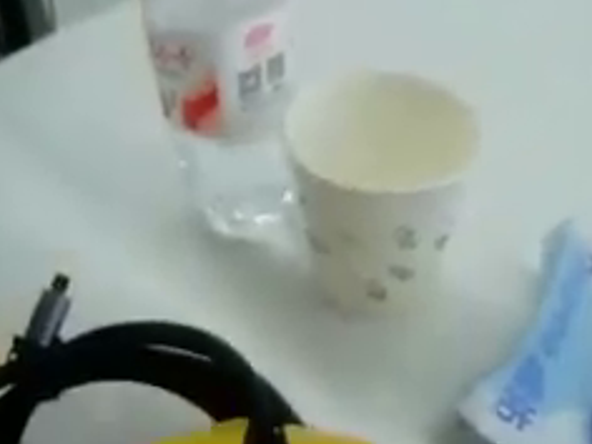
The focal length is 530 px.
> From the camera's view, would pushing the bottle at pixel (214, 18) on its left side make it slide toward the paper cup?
yes
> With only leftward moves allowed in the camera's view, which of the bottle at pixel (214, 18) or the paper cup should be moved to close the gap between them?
the paper cup
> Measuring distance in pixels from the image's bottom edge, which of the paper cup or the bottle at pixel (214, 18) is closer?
the paper cup
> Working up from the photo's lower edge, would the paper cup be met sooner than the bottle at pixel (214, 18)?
yes
